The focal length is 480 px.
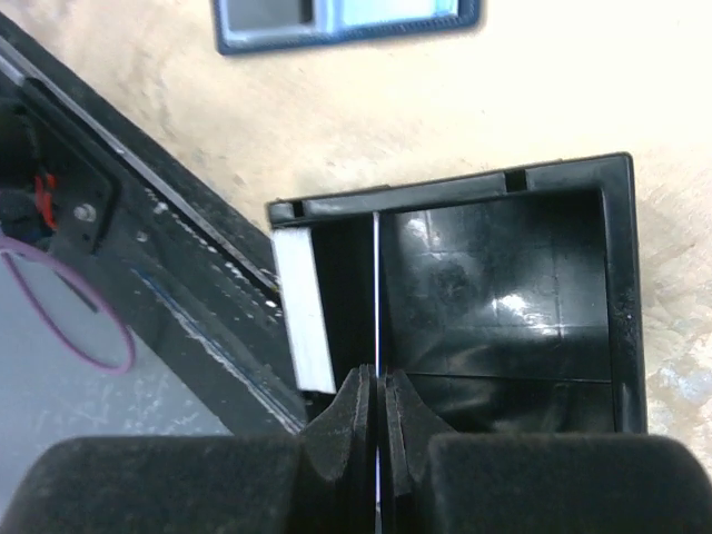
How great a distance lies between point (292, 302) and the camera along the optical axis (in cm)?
24.5

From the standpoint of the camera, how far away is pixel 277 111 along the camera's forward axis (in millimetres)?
293

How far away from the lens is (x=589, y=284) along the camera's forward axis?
0.222m

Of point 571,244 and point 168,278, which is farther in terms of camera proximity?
point 168,278

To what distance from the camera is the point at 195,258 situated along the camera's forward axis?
34.9 cm

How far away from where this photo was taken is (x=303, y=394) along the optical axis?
256 mm

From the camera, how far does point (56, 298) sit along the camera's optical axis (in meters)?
0.438

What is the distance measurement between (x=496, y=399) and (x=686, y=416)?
89 millimetres

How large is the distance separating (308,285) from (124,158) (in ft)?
0.716

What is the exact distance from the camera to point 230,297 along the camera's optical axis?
0.340 meters

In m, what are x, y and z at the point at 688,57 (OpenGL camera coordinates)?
(0.136, 0.086, -0.189)

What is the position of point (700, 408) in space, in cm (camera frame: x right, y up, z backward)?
(16.0, -6.6, -21.3)

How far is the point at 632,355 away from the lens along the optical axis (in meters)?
0.152

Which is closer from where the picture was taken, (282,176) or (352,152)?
(352,152)

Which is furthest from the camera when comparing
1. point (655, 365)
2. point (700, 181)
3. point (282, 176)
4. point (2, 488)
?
point (2, 488)

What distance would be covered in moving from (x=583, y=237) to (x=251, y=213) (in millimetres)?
202

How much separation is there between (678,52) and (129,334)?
37.1 centimetres
